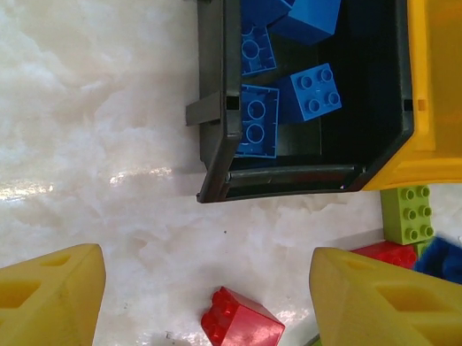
Give the horizontal offset in the image from the fingertips to the red lego near (242, 322). A rough figure will do. Answer: 22 millimeters to the right
distance gripper fingertips→the green lego near (407, 214)? A rough figure will do. Answer: around 244 millimeters
Determine the vertical component, in the gripper camera image, of the red lego near (242, 322)'s offset from the gripper's pointing line. A rough figure will do. Answer: 130 millimeters down
tcp to the red lego near (242, 322) along the approach axis, how far
A rough figure will do. Answer: around 76 millimeters
